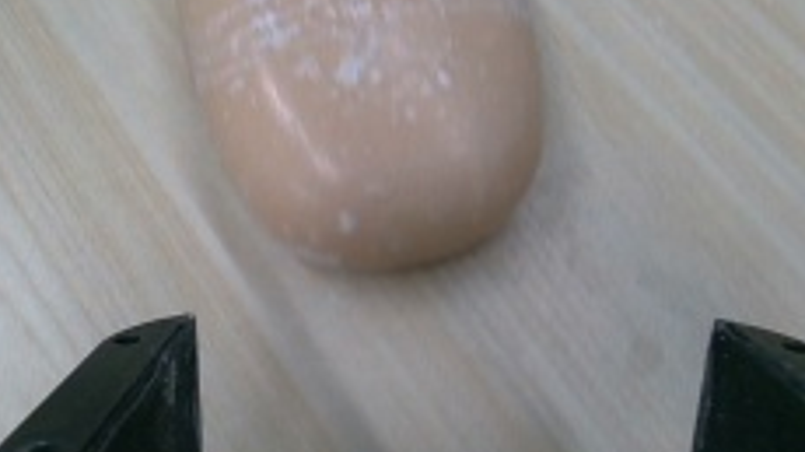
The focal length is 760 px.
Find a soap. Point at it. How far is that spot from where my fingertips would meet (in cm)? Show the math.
Where the fingertips would meet: at (432, 366), depth ≈ 11.2 cm
Soap: at (362, 61), depth ≈ 11.3 cm
Forward = object depth - fingertip depth = 11.3 - 11.2 = 0.1 cm
Right of the fingertips ≈ -1.0 cm
Down from the fingertips ≈ -4.5 cm
Total distance = √(forward² + right² + down²) = √(0.1² + (-1.0)² + (-4.5)²) = 4.6 cm
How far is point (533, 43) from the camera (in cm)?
12.3
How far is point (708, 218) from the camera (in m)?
0.139
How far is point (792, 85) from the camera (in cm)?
14.4
